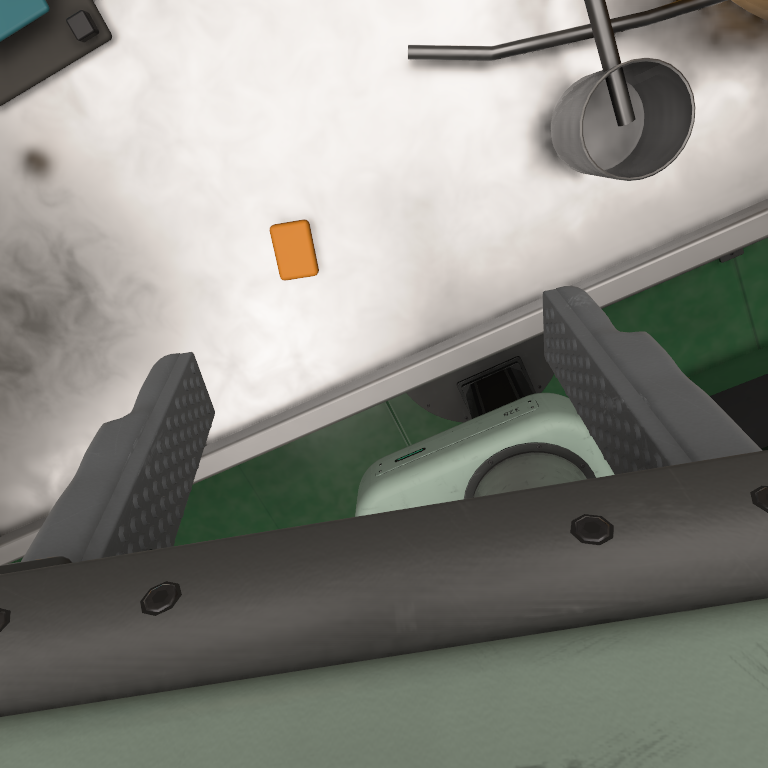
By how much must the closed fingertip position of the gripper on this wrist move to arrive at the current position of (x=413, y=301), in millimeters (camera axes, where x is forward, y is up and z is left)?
(636, 99, -41)

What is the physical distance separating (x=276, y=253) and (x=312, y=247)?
4.6cm

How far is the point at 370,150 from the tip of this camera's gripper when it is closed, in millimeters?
631

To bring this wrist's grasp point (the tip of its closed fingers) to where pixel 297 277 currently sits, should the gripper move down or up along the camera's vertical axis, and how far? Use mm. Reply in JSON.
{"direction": "up", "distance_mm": 126}

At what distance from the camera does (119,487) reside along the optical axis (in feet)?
0.373

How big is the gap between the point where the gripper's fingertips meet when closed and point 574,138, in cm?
55.6

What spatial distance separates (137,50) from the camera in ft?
2.297

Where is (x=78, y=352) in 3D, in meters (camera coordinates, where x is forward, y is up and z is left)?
(0.838, 0.043, 0.417)

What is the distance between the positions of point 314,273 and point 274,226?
0.074 metres

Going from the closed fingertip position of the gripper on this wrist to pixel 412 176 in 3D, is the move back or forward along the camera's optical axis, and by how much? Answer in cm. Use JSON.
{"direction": "forward", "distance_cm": 57.9}

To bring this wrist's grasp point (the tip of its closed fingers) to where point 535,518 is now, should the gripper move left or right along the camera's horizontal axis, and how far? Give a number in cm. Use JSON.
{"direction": "right", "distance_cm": 2.1}

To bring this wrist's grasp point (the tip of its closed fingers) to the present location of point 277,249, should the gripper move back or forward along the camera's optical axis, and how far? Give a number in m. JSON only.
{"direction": "forward", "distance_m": 0.598}

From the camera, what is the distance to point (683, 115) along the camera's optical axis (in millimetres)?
610

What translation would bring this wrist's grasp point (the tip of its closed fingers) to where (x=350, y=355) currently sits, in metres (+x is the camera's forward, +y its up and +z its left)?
(0.665, 0.030, 0.042)

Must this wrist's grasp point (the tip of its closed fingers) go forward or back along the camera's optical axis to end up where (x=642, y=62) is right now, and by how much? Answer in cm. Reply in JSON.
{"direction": "forward", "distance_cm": 42.1}

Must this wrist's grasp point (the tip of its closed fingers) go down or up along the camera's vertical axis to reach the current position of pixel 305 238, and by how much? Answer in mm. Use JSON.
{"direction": "up", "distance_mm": 171}

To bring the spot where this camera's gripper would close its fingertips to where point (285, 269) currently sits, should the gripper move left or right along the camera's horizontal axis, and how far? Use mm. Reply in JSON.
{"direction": "left", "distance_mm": 121}

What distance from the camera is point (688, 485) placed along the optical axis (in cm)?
7.3

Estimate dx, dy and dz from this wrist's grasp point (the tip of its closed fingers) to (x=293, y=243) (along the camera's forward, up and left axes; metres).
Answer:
(0.594, 0.165, 0.109)

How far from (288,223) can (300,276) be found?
66 millimetres
